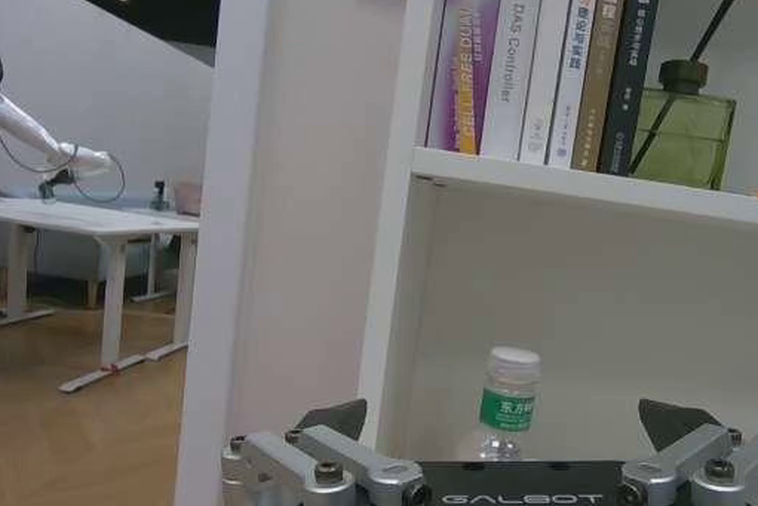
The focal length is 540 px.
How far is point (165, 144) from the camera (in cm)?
411.0
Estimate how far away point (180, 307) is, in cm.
306.0
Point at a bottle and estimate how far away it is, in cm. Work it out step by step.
Location: (506, 410)
Edge pixels: (481, 401), (532, 416)
Apparent span = sqrt((532 - 481)**2 + (416 - 401)**2) = 53 px
Physical span ~ 3.9 cm
Distance from the camera = focal length * physical span / apparent span = 540 * 3.9 / 53 = 39.7 cm
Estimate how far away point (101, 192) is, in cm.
341.5
